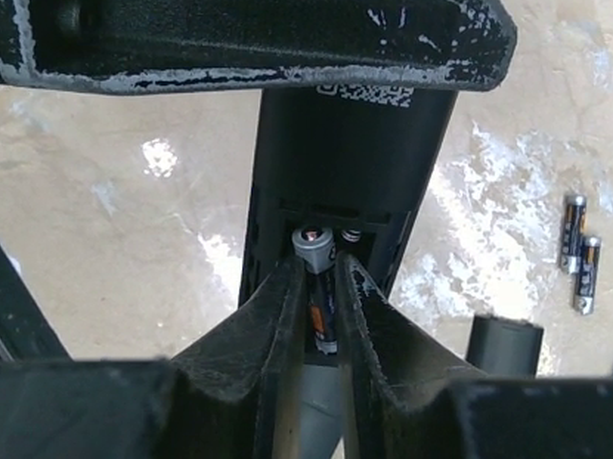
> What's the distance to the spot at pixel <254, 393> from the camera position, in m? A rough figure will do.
0.07
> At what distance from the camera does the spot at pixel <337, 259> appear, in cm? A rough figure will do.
14
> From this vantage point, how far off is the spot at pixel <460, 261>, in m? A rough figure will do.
0.32
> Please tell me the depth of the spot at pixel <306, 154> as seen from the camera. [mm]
120
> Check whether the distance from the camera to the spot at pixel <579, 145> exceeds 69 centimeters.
no
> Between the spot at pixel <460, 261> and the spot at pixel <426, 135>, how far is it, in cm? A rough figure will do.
22
